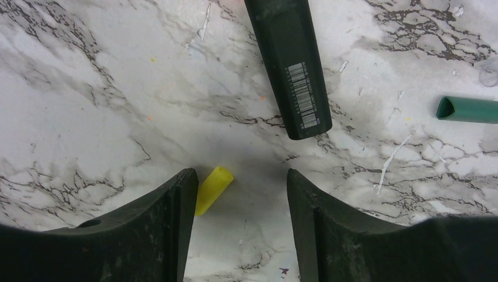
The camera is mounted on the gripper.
If the yellow cap at pixel <213, 189> is nudged a bit to the left in the camera view, does the horizontal gap between it and the green cap at pixel <467, 109> shrink?
Answer:
No.
With y measured upward from the image's bottom edge, which of the green cap at pixel <467, 109> or the yellow cap at pixel <213, 189> comes first when sorting by y descending?
Answer:
The green cap.
If x-coordinates increased from the right edge toward the left edge, would the green cap at pixel <467, 109> have a lower x-coordinate than the yellow cap at pixel <213, 189>?
Answer:
Yes.
